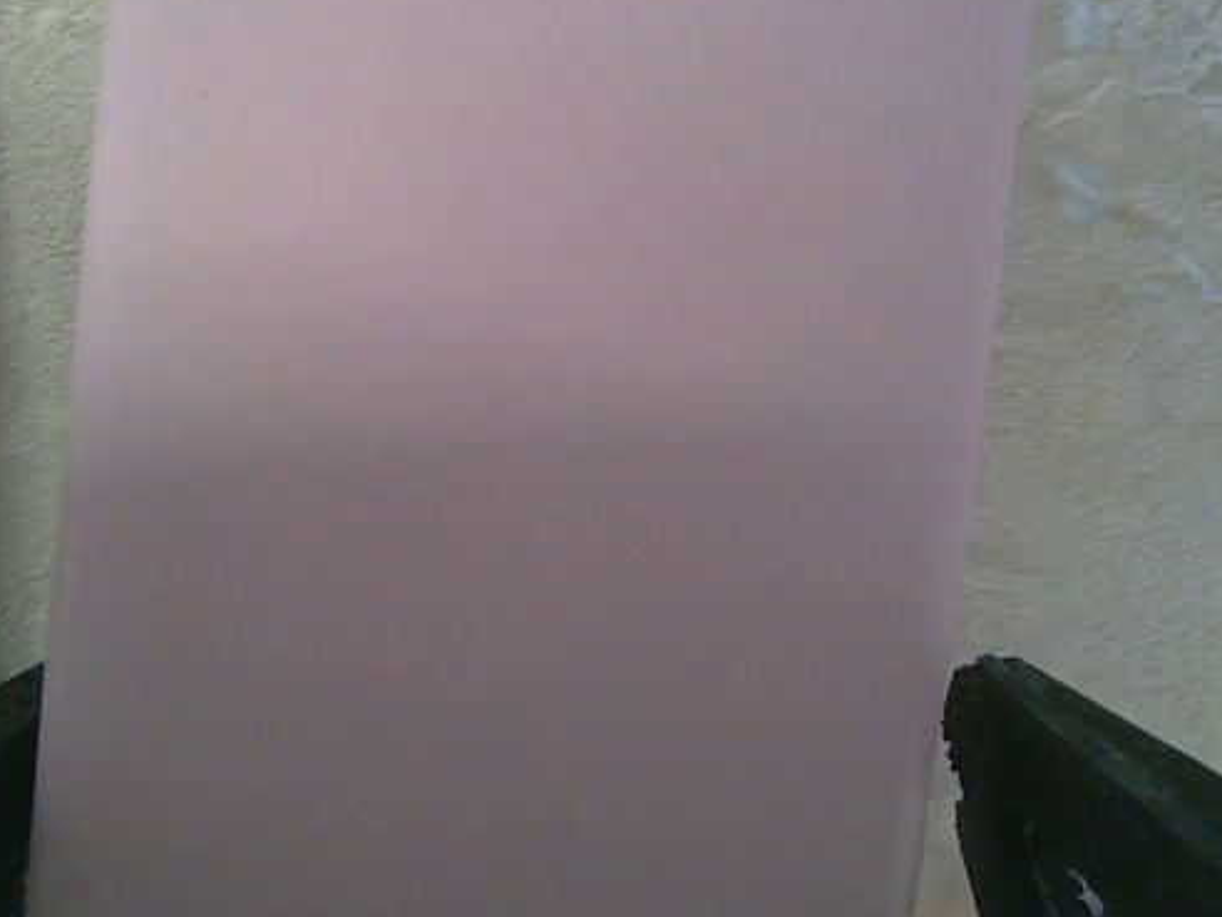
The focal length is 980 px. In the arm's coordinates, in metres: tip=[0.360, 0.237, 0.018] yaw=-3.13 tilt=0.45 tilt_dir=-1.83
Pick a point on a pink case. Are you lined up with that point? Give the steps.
Pink case: pixel (552, 177)
Going straight down, the gripper lands at: (533, 716)
Error right in the image ≈ -0.001 m
Error up in the image ≈ 0.048 m
Image right, in the arm's axes = (cos(yaw), sin(yaw)) = (cos(-3.13), sin(-3.13)) = (-1.000, -0.012)
Image up, in the arm's axes = (-sin(yaw), cos(yaw)) = (0.012, -1.000)
Move = error right × image right + error up × image up = -0.001 × (-1.000, -0.012) + 0.048 × (0.012, -1.000) = (0.002, -0.048) m
New position = tip + move = (0.360, 0.237) + (0.002, -0.048) = (0.362, 0.189) m
Distance to move = √(0.002² + (-0.048)²) = 0.048 m
Lined up (within 0.02 m)? 0.048 ≥ 0.02, so no
